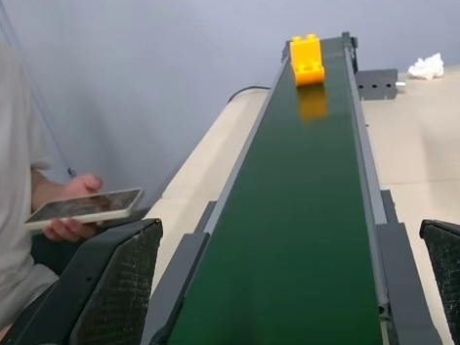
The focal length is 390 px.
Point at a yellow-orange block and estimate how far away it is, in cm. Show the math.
Pixel: (306, 51)
Edge pixels: (303, 39), (310, 83)
Size in pixels = √((310 - 303)² + (83 - 39)²) = 45 px
Real size ≈ 5.0 cm
Depth = focal length · real size / size in pixels = 390 · 5.0 / 45 = 43.3 cm
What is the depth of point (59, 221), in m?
0.680
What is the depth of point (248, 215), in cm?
20.9
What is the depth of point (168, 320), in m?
0.149
